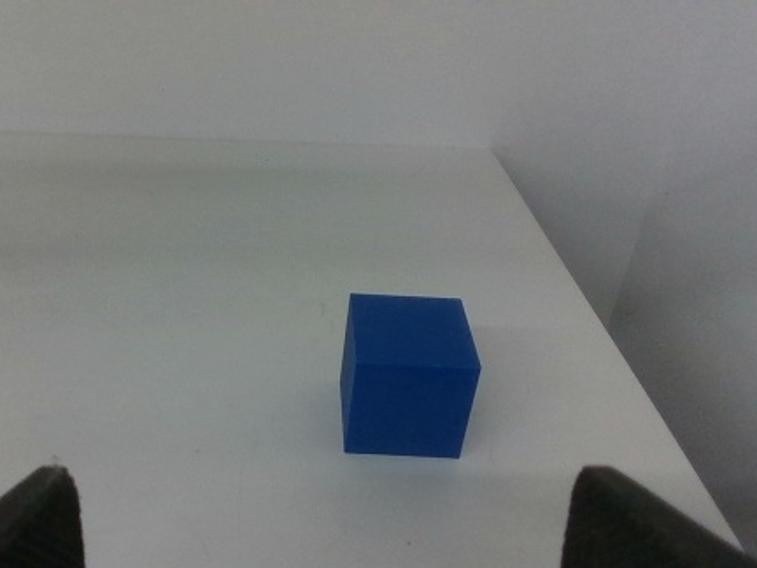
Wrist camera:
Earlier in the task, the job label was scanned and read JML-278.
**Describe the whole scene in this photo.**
A solid blue cube sits on a plain white surface, right of centre. Pale walls rise behind the surface and to its right. Two dark gripper tips poke in at the bottom left and bottom right.

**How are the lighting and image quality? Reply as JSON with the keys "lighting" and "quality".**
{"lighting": "soft and fairly even, with faint shadows", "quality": "slightly grainy and a little soft"}

**Is the gripper going to be short of the blue cube @ (x=410, y=372) even after moving 17 inches in the direction it points? (yes/no)**
No.

**Relative to the hand, does the blue cube @ (x=410, y=372) fall on the left or right?**
Right.

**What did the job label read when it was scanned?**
The job label read JML-278.

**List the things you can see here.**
Blue cube, white surface, pale walls, two dark gripper tips

